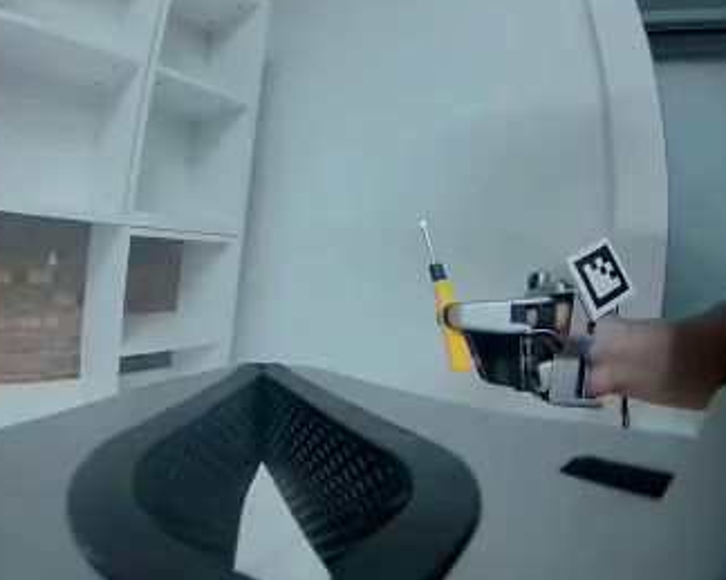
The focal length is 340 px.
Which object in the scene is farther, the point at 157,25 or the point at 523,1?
the point at 523,1

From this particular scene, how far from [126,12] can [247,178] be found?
565 mm

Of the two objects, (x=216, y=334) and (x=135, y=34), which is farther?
(x=216, y=334)

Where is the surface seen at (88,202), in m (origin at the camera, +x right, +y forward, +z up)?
(-0.649, 0.613, 0.180)

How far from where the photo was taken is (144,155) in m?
0.709

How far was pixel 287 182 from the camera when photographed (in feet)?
3.060

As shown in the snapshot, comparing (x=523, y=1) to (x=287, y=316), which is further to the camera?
(x=287, y=316)

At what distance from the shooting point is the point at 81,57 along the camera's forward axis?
15.22 inches

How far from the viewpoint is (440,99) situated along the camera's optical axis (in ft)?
2.320

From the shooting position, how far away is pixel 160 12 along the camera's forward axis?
0.442 m

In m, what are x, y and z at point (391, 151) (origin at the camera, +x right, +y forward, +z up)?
(0.079, 0.779, 0.325)

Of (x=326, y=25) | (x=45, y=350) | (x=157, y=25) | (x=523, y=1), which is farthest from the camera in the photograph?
(x=326, y=25)

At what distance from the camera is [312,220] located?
90.0cm

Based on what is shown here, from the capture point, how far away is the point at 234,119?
2.422ft

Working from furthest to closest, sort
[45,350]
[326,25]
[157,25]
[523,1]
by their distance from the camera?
[326,25]
[45,350]
[523,1]
[157,25]

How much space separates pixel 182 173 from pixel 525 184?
0.864m

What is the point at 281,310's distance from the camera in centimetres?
97.4

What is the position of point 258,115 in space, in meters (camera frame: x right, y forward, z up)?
(-0.323, 0.967, 0.570)

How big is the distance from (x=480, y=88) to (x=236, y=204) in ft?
2.055

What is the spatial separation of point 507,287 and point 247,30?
90.2 centimetres

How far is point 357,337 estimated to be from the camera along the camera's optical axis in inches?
34.13

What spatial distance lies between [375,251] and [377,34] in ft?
1.902

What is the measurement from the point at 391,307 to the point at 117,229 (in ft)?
2.033
